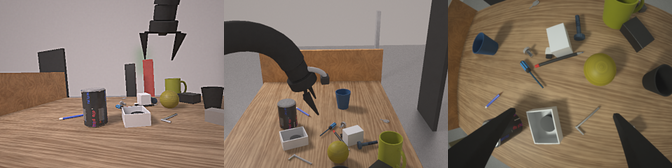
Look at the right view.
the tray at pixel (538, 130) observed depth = 29.7 cm.
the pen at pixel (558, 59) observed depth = 27.8 cm.
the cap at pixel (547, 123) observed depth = 26.9 cm.
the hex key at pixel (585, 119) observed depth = 26.0 cm.
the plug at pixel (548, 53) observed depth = 28.1 cm.
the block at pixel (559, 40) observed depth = 23.5 cm.
